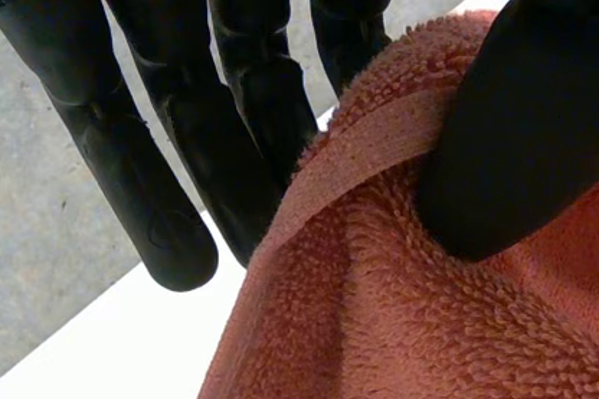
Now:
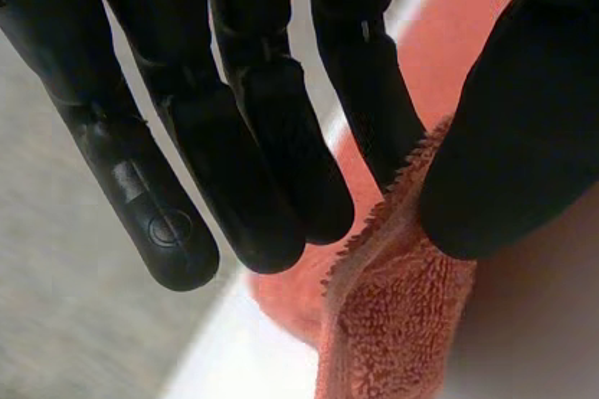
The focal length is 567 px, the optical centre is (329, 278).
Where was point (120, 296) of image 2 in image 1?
out of view
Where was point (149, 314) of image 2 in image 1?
out of view
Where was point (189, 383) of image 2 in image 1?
out of view
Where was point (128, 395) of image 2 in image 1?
out of view
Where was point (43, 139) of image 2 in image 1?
out of view
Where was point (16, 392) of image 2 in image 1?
out of view
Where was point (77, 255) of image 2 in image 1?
out of view
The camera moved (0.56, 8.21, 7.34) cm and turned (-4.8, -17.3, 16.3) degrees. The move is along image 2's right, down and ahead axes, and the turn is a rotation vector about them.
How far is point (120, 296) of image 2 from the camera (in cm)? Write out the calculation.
In image 1: out of view, so can't triangulate
Depth by eye ≈ 58.9 cm
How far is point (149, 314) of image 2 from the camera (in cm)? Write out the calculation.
In image 1: out of view, so can't triangulate
Depth by eye ≈ 60.1 cm
